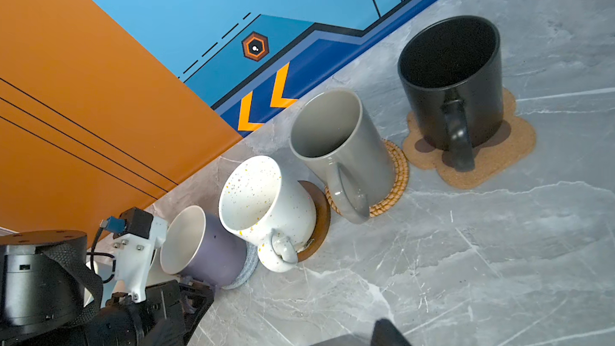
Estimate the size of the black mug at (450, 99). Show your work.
True size ≈ 13.5 cm
Opposite edges: (446, 19), (455, 169)
Size in pixels = √((455 − 446)² + (169 − 19)²) = 150 px
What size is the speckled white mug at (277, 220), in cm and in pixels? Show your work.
True size ≈ 12.2 cm
Opposite edges: (230, 175), (305, 246)
Size in pixels = √((305 − 230)² + (246 − 175)²) = 103 px
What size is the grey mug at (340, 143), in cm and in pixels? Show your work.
True size ≈ 13.3 cm
Opposite edges: (308, 102), (384, 199)
Size in pixels = √((384 − 308)² + (199 − 102)²) = 123 px
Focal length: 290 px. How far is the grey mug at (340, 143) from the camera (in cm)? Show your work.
Distance = focal length × true size ÷ size in pixels = 290 × 13.3 ÷ 123 = 31.4 cm
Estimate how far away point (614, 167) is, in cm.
23.5
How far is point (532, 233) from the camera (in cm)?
24.6
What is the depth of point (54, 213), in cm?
67.8
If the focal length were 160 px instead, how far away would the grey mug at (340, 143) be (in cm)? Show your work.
Distance = focal length × true size ÷ size in pixels = 160 × 13.3 ÷ 123 = 17.3 cm
